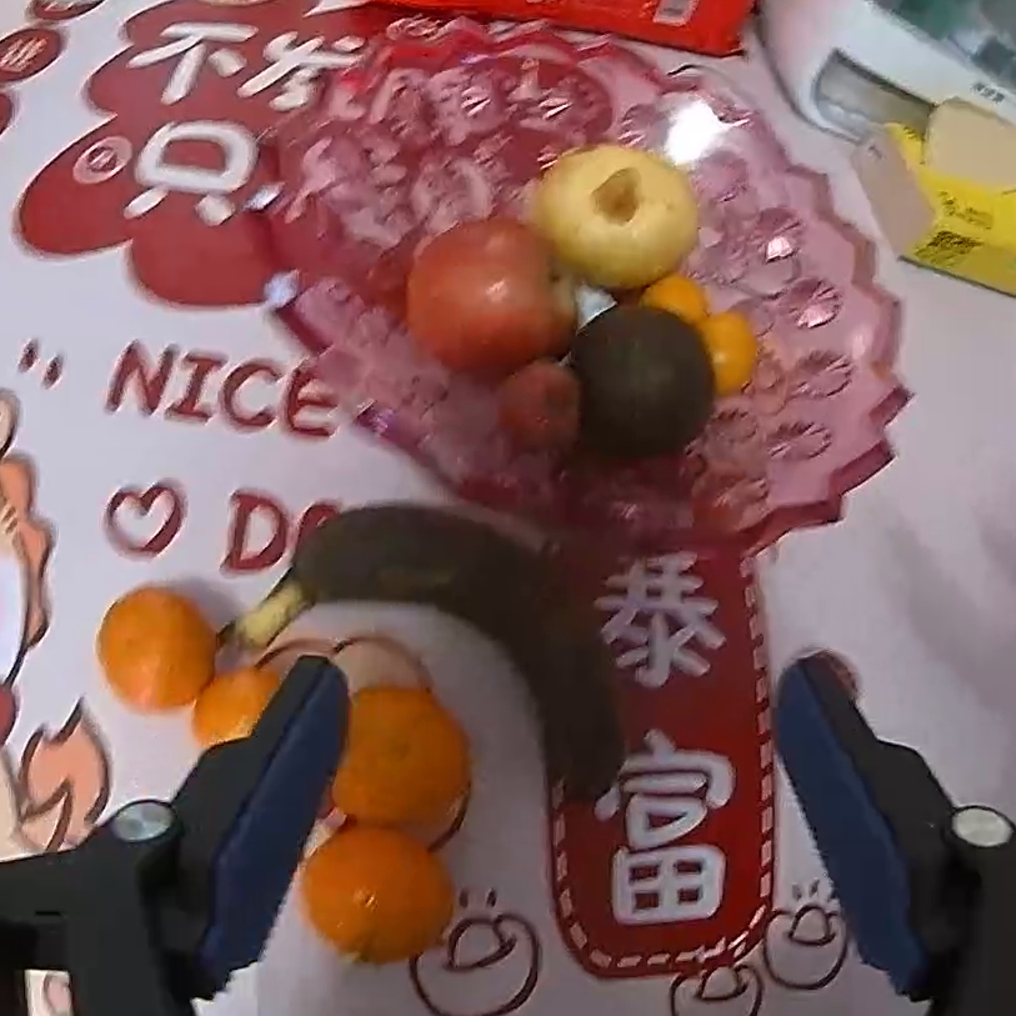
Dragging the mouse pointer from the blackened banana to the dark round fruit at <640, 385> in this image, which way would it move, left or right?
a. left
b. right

b

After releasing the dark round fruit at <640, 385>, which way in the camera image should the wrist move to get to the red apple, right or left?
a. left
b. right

a

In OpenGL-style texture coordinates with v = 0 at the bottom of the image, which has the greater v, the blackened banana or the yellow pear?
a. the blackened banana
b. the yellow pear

b

